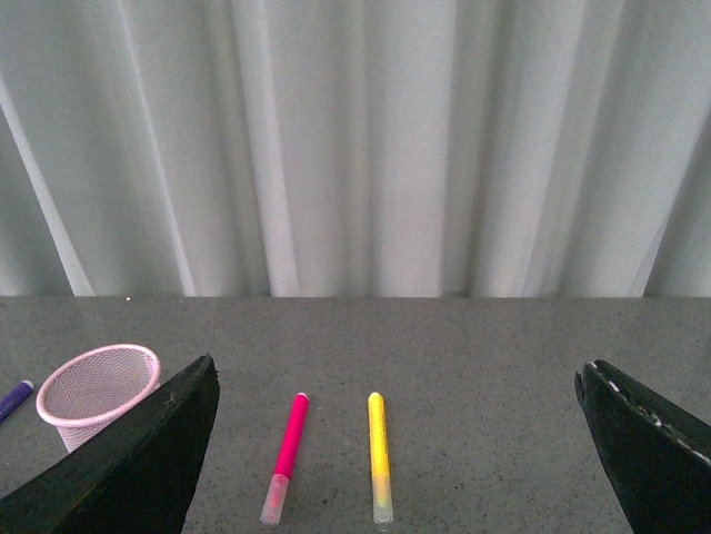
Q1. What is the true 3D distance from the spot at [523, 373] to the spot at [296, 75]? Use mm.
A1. I get 428 millimeters.

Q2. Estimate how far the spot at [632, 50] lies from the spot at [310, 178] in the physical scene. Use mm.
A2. roughly 409 millimeters

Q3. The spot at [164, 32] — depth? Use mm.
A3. The depth is 476 millimeters.

